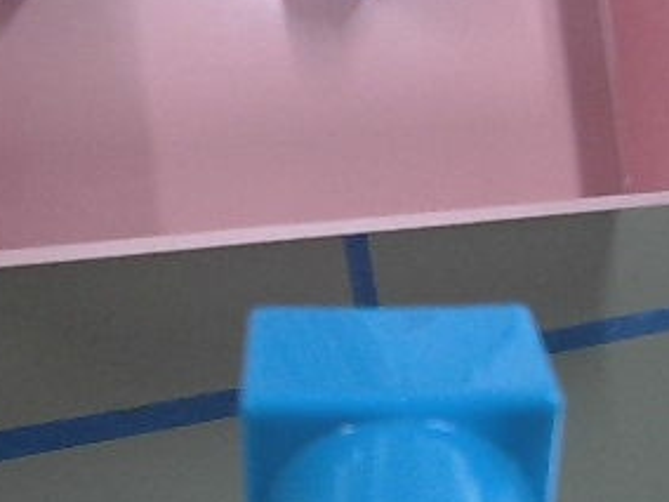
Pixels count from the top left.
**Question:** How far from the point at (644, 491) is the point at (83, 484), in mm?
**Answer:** 232

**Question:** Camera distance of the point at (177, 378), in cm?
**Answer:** 39.5

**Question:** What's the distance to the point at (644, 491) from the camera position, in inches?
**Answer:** 18.1

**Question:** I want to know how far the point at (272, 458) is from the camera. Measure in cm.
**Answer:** 12.6

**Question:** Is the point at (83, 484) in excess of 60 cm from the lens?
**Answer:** no

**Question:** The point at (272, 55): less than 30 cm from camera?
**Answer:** no

